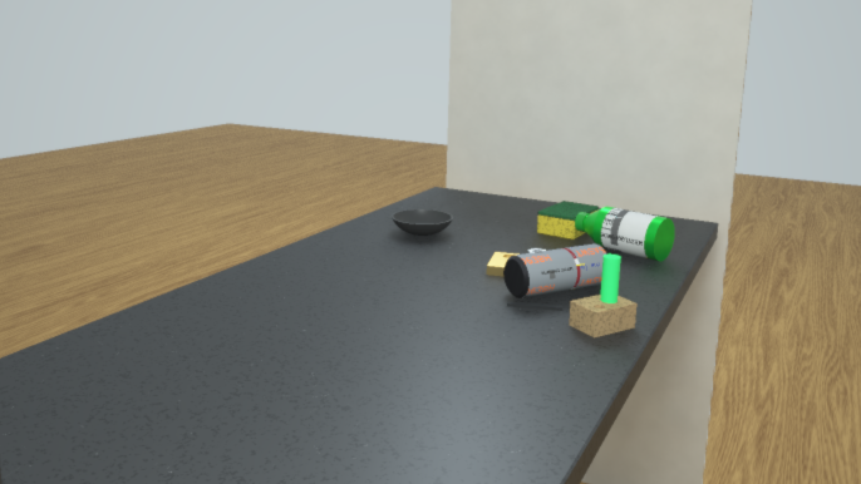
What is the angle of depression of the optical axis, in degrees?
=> 16°
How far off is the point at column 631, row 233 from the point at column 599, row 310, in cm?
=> 30 cm
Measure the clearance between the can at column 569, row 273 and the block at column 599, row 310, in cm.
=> 7 cm
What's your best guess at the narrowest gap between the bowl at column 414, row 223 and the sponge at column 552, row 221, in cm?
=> 14 cm
